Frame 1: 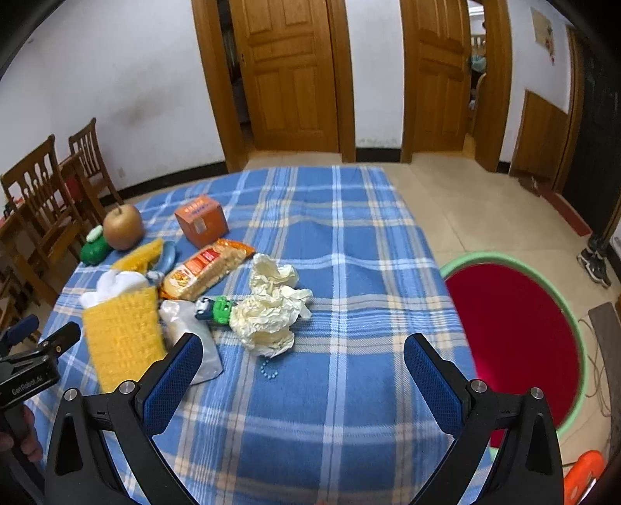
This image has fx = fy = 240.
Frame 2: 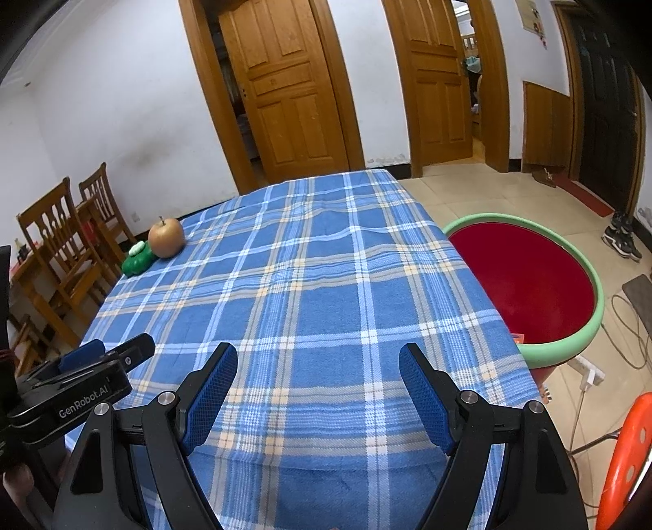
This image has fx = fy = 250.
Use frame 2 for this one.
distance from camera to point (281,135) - 73.1 inches
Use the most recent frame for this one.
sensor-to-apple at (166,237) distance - 13.9 inches
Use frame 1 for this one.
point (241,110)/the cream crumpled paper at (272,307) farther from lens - Point (241,110)
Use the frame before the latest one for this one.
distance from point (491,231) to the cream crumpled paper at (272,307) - 54.6 inches
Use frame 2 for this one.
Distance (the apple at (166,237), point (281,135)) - 74.3 inches
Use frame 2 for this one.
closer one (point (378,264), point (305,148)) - Point (378,264)
